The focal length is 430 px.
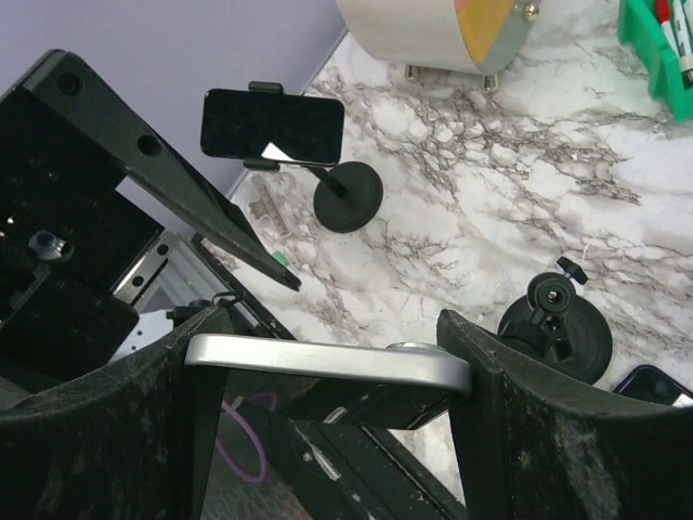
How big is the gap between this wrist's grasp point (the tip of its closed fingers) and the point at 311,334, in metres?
0.464

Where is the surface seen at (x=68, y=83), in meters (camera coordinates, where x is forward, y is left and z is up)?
(0.156, 0.104, 0.067)

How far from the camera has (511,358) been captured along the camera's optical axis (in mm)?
96

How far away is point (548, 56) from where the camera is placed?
55.5 cm

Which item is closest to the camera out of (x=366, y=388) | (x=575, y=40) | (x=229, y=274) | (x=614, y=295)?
(x=366, y=388)

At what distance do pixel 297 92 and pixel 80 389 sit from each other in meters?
0.805

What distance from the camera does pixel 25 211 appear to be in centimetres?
16.8

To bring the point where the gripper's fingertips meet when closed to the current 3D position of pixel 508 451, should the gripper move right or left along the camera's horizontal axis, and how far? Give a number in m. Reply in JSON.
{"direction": "right", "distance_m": 0.037}

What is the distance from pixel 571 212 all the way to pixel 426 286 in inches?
7.46

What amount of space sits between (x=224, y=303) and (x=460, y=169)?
41.5cm

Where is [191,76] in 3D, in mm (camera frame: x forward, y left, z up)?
(662, 249, 293)

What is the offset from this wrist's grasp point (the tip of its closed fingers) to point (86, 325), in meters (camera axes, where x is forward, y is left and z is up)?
(0.045, 0.116, -0.009)

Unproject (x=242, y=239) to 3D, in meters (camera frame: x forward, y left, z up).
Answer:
(0.173, 0.044, 0.009)

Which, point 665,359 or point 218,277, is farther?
point 218,277

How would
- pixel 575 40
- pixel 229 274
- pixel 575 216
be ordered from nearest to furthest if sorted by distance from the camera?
pixel 575 216 → pixel 575 40 → pixel 229 274

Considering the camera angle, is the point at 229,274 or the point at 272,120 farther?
the point at 229,274

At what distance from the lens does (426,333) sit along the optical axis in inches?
20.70

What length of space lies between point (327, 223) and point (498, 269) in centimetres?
25.4

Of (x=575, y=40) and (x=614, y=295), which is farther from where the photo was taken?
(x=575, y=40)

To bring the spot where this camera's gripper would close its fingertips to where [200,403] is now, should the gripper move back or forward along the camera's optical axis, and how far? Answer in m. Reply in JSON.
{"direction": "back", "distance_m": 0.034}

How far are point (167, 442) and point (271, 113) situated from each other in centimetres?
39.4

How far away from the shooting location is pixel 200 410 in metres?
0.115

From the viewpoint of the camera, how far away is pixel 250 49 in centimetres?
70.4

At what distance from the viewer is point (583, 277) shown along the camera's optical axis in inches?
10.89

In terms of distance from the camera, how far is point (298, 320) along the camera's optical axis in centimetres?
62.1

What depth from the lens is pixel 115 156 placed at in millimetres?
163

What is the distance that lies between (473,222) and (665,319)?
225 millimetres
